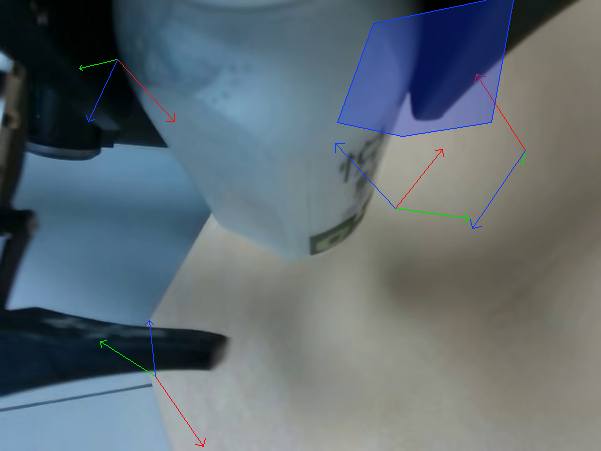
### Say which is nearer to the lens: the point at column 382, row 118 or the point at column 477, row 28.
The point at column 477, row 28.

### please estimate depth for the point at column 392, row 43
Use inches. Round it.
3 inches.

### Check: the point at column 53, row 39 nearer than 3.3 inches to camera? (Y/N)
Y.

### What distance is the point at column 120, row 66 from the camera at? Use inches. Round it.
3 inches.

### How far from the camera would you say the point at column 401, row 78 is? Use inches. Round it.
3 inches.

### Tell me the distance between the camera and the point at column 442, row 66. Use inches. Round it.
3 inches.

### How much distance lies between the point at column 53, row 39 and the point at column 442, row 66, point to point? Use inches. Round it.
2 inches.

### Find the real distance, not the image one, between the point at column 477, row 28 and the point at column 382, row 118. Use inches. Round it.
1 inch.

